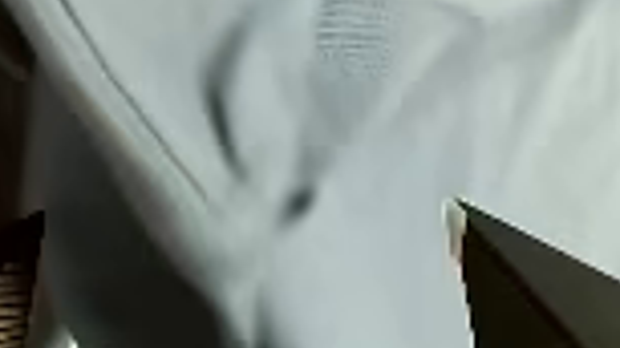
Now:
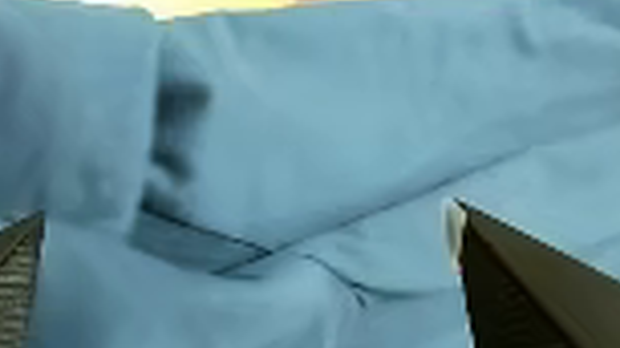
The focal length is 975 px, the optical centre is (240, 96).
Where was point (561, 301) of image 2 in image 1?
on the gripper
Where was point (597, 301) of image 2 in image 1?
on the gripper
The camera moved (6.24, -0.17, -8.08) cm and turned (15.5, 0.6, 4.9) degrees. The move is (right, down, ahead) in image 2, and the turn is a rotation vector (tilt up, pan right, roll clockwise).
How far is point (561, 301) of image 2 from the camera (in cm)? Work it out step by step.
Same point in image 1: it moves with the camera, so can't triangulate
Estimated depth ~ 9.1 cm
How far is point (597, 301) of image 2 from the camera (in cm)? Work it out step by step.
Same point in image 1: it moves with the camera, so can't triangulate
Estimated depth ~ 9.1 cm
